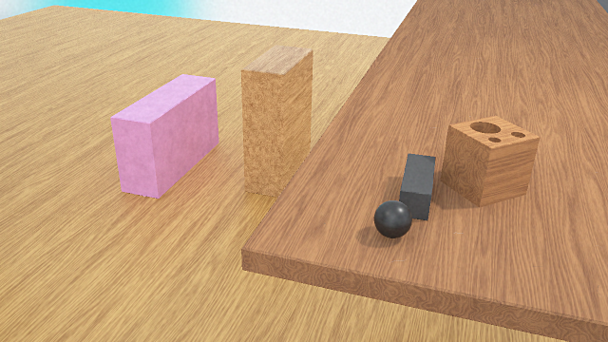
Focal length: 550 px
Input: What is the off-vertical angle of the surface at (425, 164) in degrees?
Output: About 90°
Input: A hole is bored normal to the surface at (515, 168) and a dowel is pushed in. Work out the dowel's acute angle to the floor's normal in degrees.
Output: About 90°
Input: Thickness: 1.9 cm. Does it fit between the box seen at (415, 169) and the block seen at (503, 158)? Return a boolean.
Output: False
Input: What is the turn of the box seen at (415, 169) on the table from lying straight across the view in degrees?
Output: About 76°
